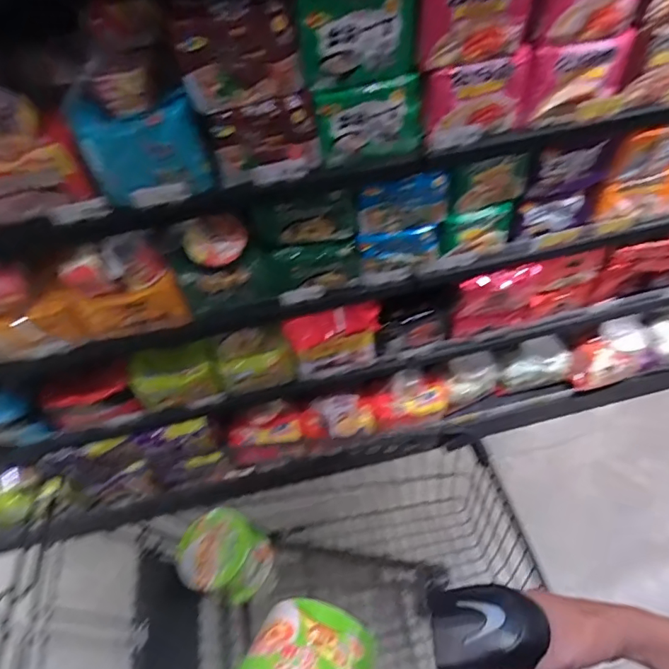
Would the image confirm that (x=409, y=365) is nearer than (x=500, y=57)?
No

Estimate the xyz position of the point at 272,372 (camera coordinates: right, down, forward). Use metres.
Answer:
(-0.159, 0.097, 1.257)

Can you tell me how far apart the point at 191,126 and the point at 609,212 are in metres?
0.884

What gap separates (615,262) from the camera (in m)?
1.183

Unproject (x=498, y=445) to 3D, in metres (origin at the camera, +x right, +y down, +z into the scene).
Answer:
(0.516, 0.350, 1.533)

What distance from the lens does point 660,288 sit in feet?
4.330

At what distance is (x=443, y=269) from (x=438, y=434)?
0.634 m

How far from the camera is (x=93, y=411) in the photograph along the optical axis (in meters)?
1.190

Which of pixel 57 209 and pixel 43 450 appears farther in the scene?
pixel 43 450

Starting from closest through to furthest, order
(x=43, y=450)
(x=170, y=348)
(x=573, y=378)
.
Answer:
(x=170, y=348)
(x=43, y=450)
(x=573, y=378)

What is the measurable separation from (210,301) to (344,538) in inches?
23.00

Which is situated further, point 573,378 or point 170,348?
point 573,378

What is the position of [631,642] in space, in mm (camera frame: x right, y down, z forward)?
(257, 266, 422)

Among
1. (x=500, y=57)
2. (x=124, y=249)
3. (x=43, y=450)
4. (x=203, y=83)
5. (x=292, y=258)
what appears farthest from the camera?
(x=43, y=450)

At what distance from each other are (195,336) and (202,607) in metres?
0.544

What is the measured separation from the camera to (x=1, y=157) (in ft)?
2.431

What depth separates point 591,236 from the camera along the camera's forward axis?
110.4 cm

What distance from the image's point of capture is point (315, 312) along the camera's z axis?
3.607 ft

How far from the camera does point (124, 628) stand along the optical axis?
751 mm

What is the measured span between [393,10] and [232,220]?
0.434 m

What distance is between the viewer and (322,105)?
0.804 meters

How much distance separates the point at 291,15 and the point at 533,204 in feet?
2.008

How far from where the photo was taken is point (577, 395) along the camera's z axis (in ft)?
5.062
